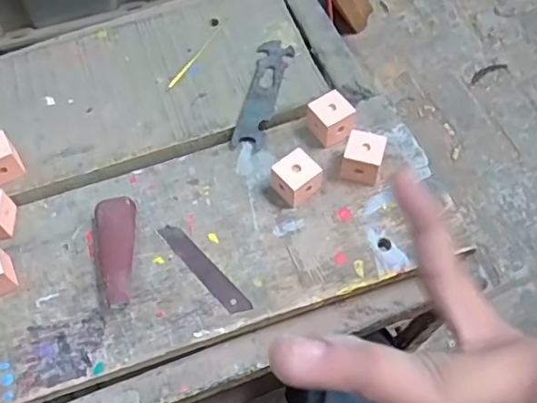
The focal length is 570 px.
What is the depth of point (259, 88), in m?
0.539
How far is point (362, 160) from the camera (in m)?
0.465
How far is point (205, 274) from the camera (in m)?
0.460
